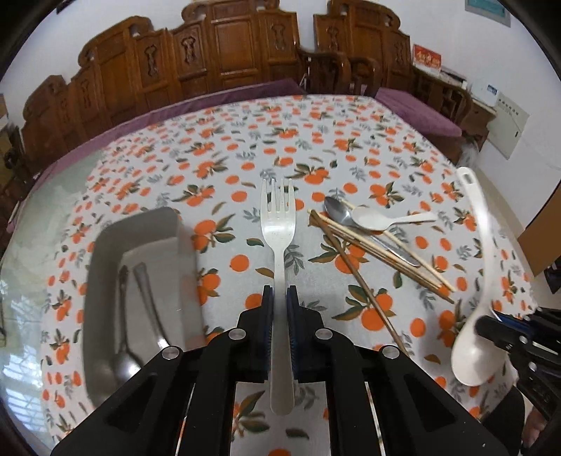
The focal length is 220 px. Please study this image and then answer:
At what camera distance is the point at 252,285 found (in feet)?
0.707

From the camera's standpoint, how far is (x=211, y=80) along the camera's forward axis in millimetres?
880

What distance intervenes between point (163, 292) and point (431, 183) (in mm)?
440

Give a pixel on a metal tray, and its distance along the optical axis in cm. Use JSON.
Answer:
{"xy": [140, 253], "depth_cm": 23.6}

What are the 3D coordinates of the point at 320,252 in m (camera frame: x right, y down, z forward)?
(0.045, 0.015, 0.237)

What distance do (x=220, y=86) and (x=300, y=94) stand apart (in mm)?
447

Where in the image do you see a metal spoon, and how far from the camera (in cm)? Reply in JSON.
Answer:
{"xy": [338, 210], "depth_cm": 25.3}

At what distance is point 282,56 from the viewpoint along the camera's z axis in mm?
860

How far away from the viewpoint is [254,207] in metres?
0.276

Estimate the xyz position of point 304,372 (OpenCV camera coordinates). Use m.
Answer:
(0.008, 0.046, 0.064)

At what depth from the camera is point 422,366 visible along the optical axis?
155 mm

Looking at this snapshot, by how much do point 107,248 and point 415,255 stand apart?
38.0 cm

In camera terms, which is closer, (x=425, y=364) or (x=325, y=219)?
(x=425, y=364)

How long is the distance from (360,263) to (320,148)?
22.7 centimetres

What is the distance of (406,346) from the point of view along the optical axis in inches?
6.68

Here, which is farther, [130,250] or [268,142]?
[268,142]

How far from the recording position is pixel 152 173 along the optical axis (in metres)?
0.337

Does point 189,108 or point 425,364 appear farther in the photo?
point 189,108

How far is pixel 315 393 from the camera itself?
15.4cm

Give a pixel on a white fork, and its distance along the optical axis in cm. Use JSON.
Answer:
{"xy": [278, 224], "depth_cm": 16.5}

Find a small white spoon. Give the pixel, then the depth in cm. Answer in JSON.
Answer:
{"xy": [371, 218], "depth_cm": 24.0}
